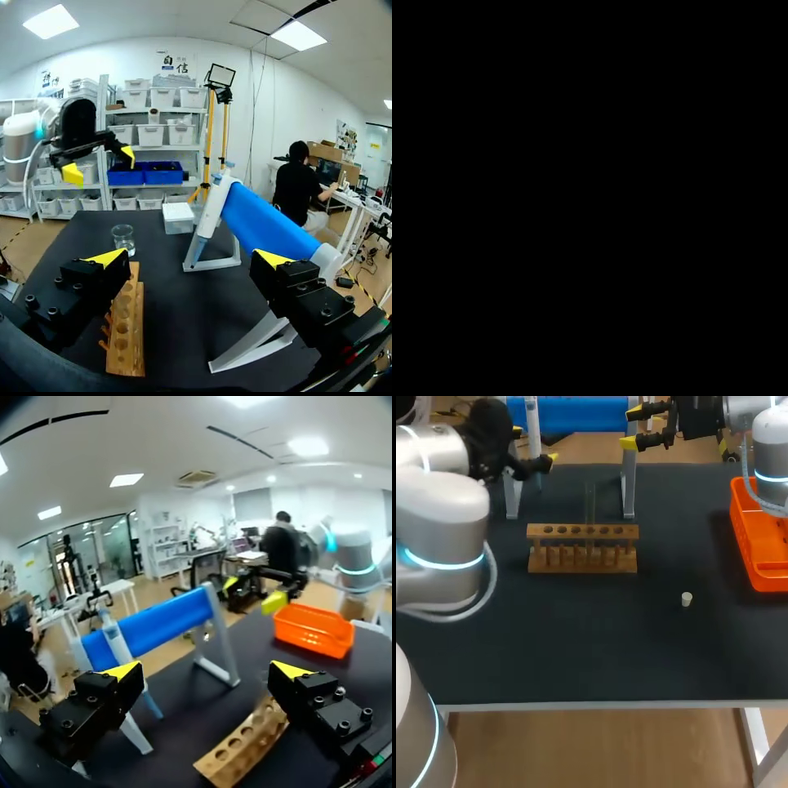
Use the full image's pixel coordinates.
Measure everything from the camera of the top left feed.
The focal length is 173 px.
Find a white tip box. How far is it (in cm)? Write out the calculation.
Location: (177, 218)
Opposite edges: (163, 219), (194, 216)
Size in pixels = sqrt((194 - 163)^2 + (219 - 216)^2) = 31 px
Real size: about 10.8 cm
Distance = focal length * real size / size in pixels = 173 * 10.8 / 31 = 60.3 cm
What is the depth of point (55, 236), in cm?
157.6
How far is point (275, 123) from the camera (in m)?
2.458
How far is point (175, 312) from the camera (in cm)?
30.2
